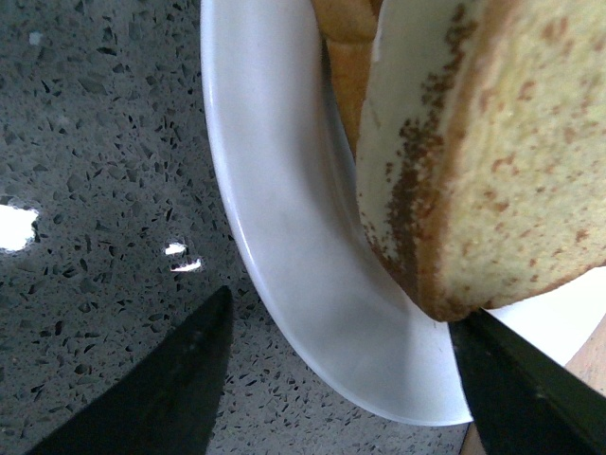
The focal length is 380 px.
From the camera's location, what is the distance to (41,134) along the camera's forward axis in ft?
0.248

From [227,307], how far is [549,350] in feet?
0.402

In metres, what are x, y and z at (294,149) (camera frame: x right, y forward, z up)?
(-0.002, 0.078, 0.017)

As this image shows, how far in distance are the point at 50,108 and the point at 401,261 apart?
0.075 meters

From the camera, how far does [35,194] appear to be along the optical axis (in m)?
0.077

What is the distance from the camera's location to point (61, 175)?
3.09 inches

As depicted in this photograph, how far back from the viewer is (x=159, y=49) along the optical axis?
8.4 centimetres

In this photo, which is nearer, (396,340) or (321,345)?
(321,345)

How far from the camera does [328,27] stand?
0.077m

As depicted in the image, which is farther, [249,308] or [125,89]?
[249,308]

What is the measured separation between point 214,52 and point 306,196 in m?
0.034

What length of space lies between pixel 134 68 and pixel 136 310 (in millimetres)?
56

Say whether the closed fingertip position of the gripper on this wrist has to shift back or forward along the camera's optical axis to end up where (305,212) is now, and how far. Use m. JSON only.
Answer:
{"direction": "back", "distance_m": 0.020}

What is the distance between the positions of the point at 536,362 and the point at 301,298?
0.047m

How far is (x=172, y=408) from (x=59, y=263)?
4.2 centimetres

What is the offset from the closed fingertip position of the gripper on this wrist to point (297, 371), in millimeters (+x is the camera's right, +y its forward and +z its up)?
(-10, 20, -23)

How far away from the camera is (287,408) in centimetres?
12.2

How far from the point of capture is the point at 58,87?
76mm

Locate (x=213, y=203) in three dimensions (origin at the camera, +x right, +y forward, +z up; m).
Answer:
(-0.023, 0.096, 0.008)

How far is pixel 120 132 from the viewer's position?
8.3cm

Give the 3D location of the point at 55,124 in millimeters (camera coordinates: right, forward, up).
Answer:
(-50, 76, 22)

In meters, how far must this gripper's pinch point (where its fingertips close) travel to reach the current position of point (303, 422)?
0.049

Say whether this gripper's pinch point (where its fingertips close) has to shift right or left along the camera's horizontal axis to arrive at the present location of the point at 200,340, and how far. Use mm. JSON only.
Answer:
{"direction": "left", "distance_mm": 30}

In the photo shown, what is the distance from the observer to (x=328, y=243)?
89 mm

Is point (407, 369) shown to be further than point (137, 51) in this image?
Yes
